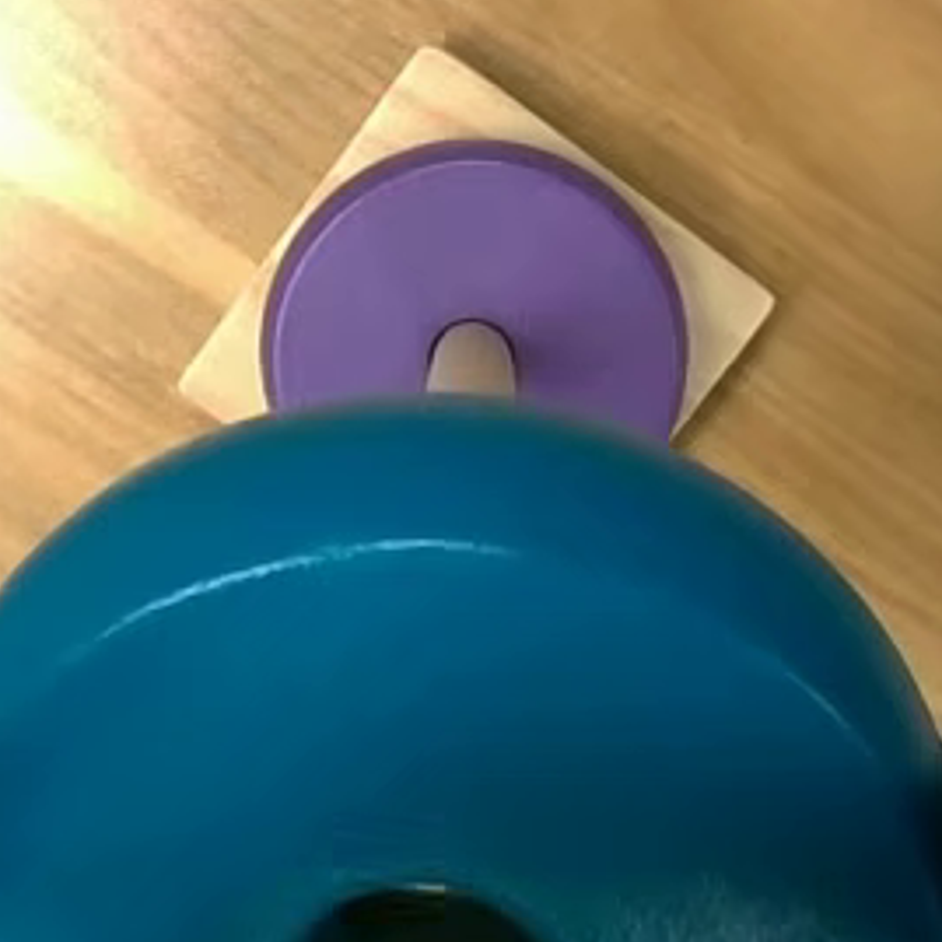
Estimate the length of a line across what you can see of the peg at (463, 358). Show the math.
Actual span: about 1.4 cm
Opposite edges: (430, 357), (514, 362)
Apparent span = sqrt((514 - 430)^2 + (362 - 357)^2) = 84 px
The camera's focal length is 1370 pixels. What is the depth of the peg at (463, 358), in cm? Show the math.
Distance = focal length * actual span / apparent span = 1370 * 1.4 / 84 = 22.8 cm
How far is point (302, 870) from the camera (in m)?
0.078
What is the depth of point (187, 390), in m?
0.276
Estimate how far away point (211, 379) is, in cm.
27.2
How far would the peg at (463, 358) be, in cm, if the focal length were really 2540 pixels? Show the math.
Distance = focal length * actual span / apparent span = 2540 * 1.4 / 84 = 42.3 cm
